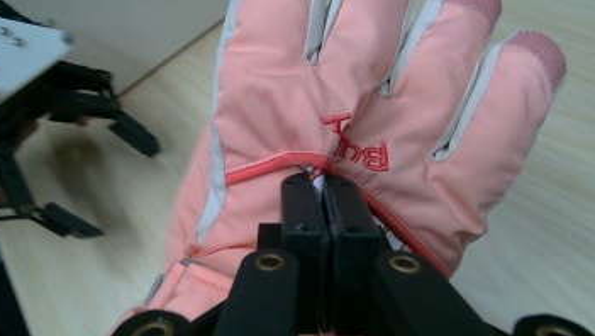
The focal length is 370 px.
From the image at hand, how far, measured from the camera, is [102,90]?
27.8 centimetres

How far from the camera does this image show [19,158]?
1.118ft

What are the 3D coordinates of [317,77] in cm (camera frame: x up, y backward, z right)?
(2.8, -11.4, 0.6)

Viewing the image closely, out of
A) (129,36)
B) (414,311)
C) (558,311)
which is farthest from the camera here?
(129,36)

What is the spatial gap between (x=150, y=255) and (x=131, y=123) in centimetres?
10.3

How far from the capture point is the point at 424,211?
11.7cm

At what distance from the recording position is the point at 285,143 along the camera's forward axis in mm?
118

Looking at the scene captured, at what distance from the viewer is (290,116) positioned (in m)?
0.113

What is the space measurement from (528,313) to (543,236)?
4.6 centimetres

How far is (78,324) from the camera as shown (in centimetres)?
24.4

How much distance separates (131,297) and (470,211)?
0.226 m

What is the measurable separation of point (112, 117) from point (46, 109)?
4.5 cm

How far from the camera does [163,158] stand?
304 mm

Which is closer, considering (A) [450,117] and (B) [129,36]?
(A) [450,117]

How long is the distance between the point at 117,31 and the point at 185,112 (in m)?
0.100

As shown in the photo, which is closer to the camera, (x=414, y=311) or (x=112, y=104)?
(x=414, y=311)

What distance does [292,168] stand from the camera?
117mm

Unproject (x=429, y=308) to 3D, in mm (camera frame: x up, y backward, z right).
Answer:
(-23, -61, 22)

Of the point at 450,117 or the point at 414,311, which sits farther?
the point at 450,117

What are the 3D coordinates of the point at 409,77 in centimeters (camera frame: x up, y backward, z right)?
(3.0, -12.5, 3.7)

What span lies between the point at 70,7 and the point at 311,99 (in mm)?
292

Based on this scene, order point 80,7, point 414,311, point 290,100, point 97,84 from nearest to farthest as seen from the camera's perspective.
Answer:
1. point 414,311
2. point 290,100
3. point 97,84
4. point 80,7

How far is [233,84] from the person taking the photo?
0.115 meters
